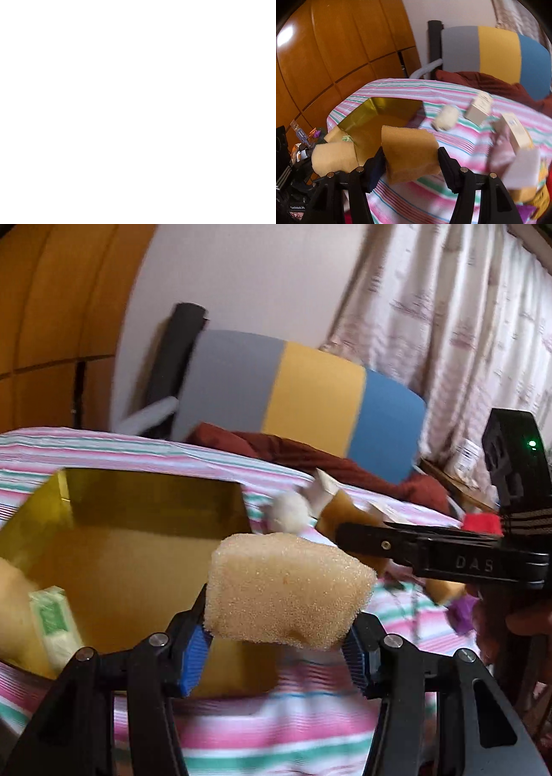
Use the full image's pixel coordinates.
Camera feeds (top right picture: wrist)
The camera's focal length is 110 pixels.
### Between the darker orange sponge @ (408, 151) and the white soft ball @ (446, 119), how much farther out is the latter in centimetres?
13.1

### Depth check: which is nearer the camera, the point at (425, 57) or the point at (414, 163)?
point at (414, 163)

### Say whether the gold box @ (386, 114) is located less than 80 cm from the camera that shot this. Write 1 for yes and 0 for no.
1

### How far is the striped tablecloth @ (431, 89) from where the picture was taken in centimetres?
42.6

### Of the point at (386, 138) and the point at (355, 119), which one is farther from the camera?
point at (355, 119)

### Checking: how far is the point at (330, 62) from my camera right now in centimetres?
56.1

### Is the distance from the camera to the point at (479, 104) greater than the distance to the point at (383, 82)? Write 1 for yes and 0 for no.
0

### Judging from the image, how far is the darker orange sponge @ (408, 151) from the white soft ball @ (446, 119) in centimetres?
15.9

